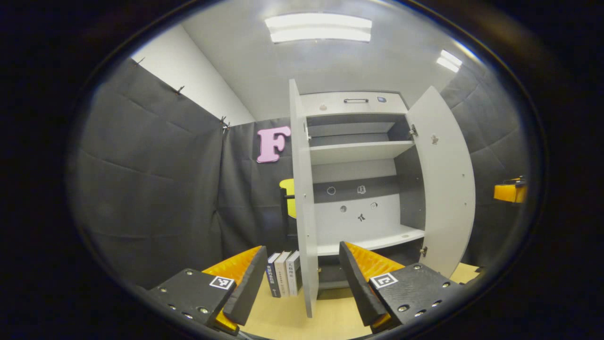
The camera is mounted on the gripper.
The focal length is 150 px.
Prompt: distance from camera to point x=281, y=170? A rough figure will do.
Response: 243mm.

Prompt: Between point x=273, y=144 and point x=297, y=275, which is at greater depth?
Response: Point x=273, y=144.

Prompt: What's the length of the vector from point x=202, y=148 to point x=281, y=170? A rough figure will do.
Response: 164mm.

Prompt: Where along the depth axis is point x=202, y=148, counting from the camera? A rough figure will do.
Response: 239mm.

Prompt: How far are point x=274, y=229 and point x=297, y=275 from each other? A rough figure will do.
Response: 115mm.

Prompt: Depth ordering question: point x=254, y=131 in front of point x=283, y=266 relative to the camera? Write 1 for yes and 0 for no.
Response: 0

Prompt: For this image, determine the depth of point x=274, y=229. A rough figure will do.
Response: 219mm.

